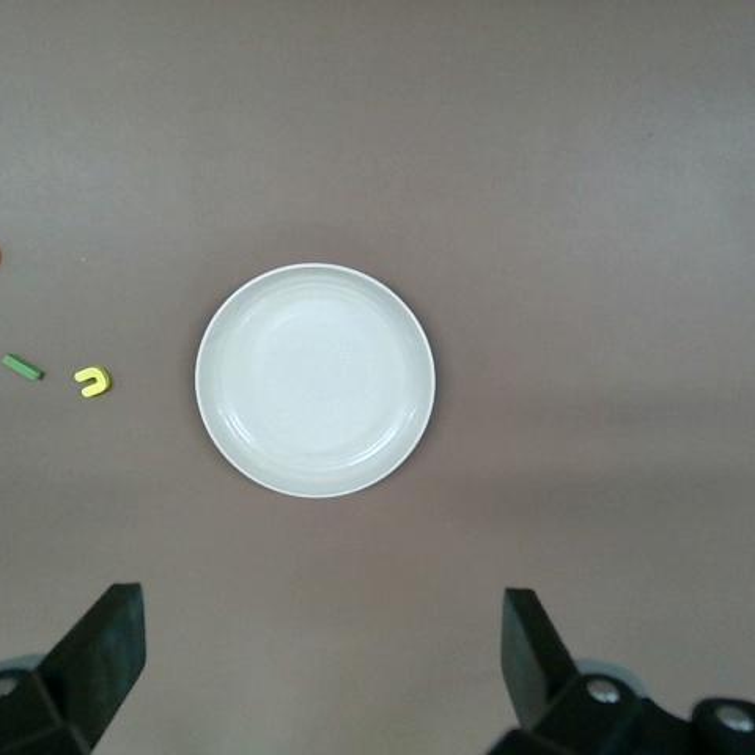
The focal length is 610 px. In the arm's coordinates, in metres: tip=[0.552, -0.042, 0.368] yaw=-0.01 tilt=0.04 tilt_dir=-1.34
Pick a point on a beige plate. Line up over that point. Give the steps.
Beige plate: at (315, 379)
Where the gripper would land: (347, 382)
Error right in the image ≈ -0.028 m
Error up in the image ≈ 0.004 m
Image right, in the arm's axes = (cos(yaw), sin(yaw)) = (cos(-0.01), sin(-0.01)) = (1.000, -0.010)
Image up, in the arm's axes = (-sin(yaw), cos(yaw)) = (0.010, 1.000)
Move = error right × image right + error up × image up = -0.028 × (1.000, -0.010) + 0.004 × (0.010, 1.000) = (-0.028, 0.004) m
New position = tip + move = (0.552, -0.042) + (-0.028, 0.004) = (0.524, -0.038) m
Length of the move = √((-0.028)² + 0.004²) = 0.028 m
Lined up before the move (within 0.02 m)? 0.028 ≥ 0.02, so no
